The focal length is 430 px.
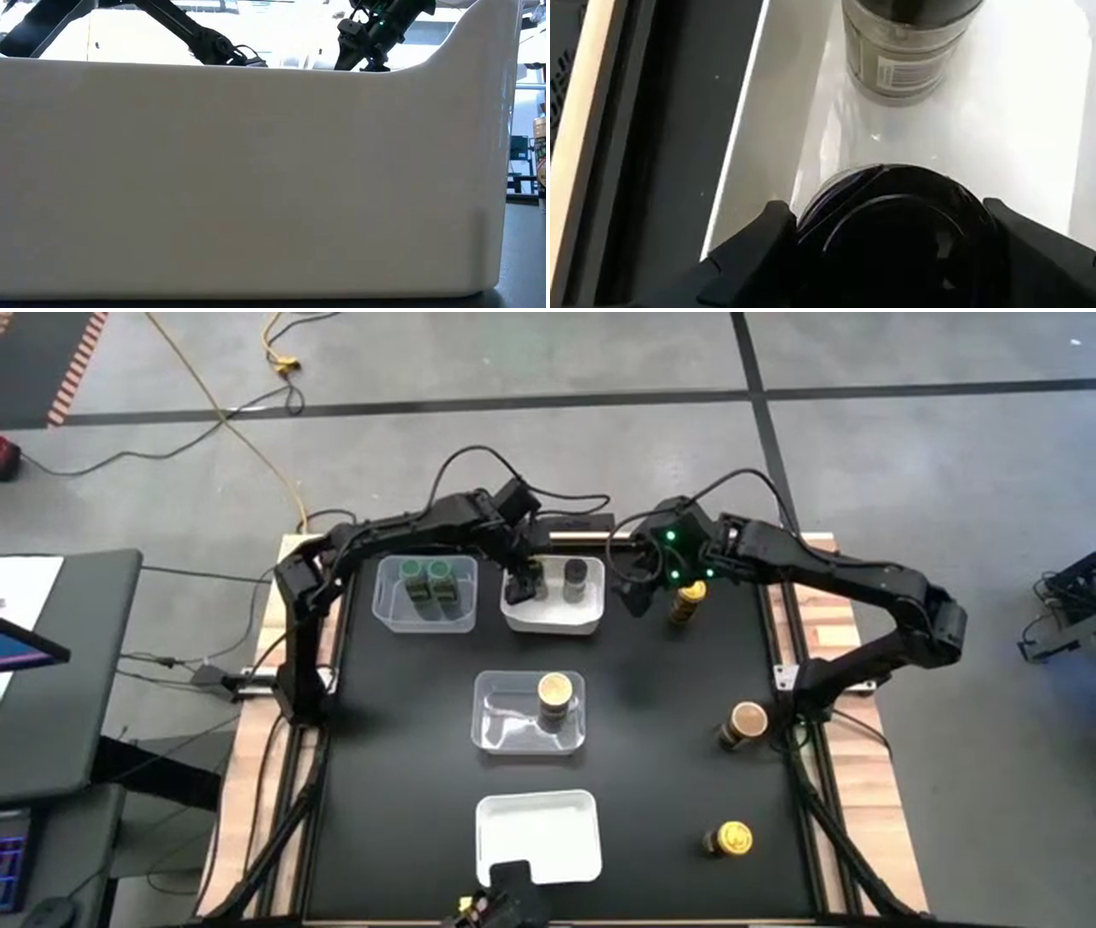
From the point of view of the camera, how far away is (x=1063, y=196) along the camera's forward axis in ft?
0.608

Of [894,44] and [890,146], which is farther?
[890,146]

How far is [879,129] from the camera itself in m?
0.193

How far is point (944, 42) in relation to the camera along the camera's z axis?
123mm

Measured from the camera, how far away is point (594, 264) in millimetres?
191

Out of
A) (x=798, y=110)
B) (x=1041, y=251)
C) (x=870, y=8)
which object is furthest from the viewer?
(x=798, y=110)

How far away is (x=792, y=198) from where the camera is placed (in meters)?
0.189

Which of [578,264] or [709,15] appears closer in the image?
[578,264]

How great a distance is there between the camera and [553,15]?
1.716 feet

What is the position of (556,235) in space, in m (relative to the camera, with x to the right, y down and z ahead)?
(-0.112, 0.034, 0.185)

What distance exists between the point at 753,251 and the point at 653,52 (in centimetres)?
16.6

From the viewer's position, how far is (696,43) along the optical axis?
0.703ft

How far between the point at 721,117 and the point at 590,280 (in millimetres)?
91

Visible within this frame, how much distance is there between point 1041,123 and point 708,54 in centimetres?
16.2

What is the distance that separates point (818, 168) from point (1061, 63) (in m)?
0.122

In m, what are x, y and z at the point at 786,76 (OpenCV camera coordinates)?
(-0.014, -0.030, 0.168)

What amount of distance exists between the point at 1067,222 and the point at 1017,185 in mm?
27

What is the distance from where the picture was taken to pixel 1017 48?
19.2 centimetres

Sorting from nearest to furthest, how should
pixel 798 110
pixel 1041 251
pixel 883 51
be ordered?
pixel 1041 251, pixel 883 51, pixel 798 110

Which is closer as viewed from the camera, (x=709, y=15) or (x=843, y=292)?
(x=843, y=292)

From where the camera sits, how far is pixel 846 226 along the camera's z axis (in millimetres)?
82

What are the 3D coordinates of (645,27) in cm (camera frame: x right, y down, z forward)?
(-8.3, -6.0, 20.4)
